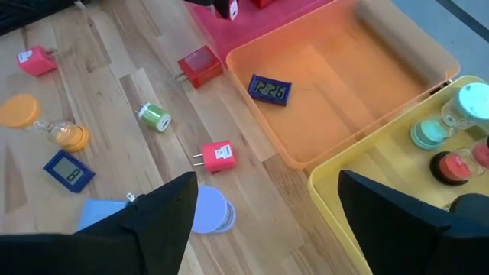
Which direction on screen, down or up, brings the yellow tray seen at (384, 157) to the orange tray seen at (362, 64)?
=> up
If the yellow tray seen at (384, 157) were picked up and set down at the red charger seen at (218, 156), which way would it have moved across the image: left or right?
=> left
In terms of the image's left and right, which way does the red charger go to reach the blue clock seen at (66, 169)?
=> left
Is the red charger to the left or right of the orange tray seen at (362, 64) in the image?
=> left
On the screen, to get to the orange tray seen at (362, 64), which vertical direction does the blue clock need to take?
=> up
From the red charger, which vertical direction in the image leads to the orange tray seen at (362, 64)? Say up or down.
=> up
